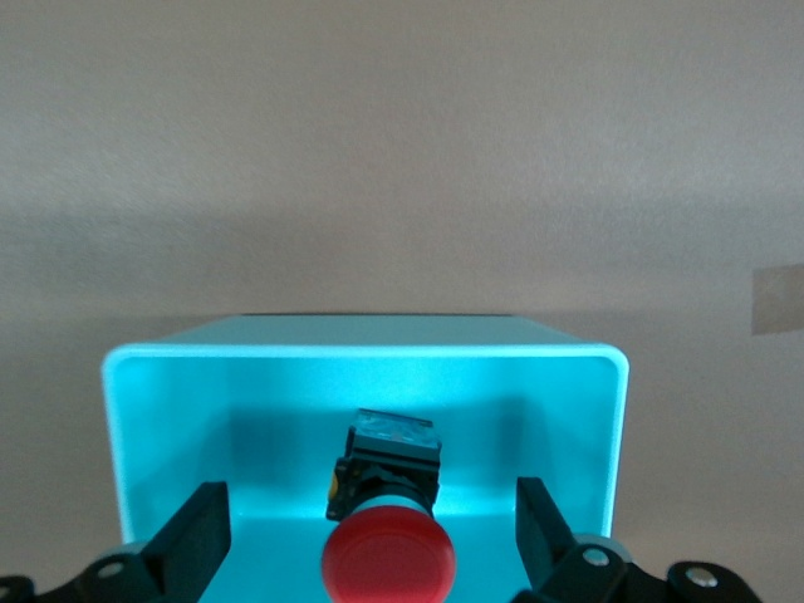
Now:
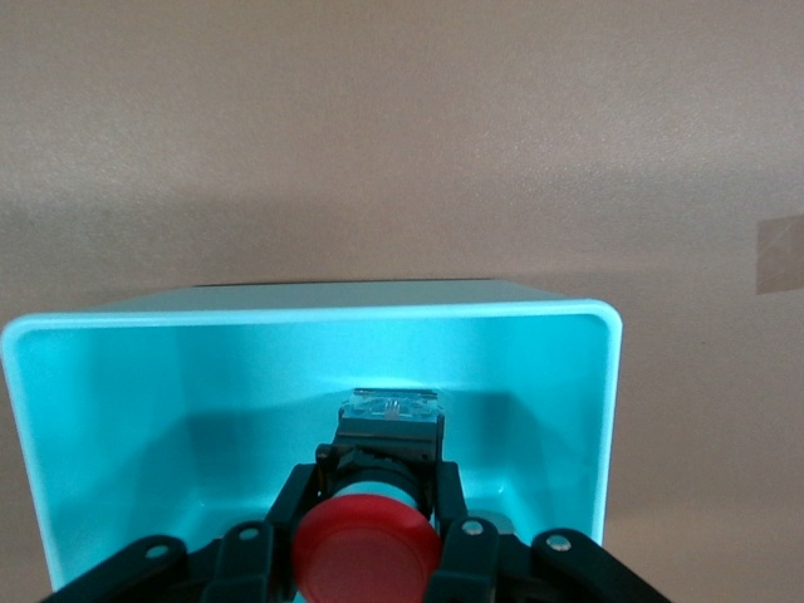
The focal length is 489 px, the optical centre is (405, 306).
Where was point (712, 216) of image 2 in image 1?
[712, 264]
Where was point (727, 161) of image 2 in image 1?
[726, 215]
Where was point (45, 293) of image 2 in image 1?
[111, 315]
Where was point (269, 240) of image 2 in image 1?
[312, 274]
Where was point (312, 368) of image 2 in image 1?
[345, 390]
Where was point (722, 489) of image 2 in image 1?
[719, 514]
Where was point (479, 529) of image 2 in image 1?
on the gripper
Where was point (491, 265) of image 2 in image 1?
[511, 302]
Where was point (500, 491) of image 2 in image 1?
[512, 509]
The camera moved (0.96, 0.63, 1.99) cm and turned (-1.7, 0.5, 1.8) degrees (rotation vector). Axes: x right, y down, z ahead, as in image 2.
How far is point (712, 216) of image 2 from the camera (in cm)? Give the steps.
In image 1: (712, 264)
Lens distortion: small
Without the rotation = (712, 264) rotated by (1.7, -0.5, -1.8) degrees = (705, 240)
Parallax in y = 240 − 216 = 24 px
Pixels from centre = 240 − 306 = -66 px
Depth = (focal length × move down − pixels from centre × move ahead) / parallax = (489 × 0.63 − (-66) × 1.99) / 24 = (308.07 − (-131.34)) / 24 = 439.41 / 24 = 18.3 cm
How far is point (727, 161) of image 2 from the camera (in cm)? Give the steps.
In image 1: (726, 215)
Lens distortion: small
Without the rotation = (726, 215) rotated by (1.7, -0.5, -1.8) degrees = (719, 190)
Parallax in y = 190 − 161 = 29 px
Pixels from centre = 190 − 306 = -116 px
Depth = (focal length × move down − pixels from centre × move ahead) / parallax = (489 × 0.63 − (-116) × 1.99) / 29 = (308.07 − (-230.84)) / 29 = 538.91 / 29 = 18.6 cm
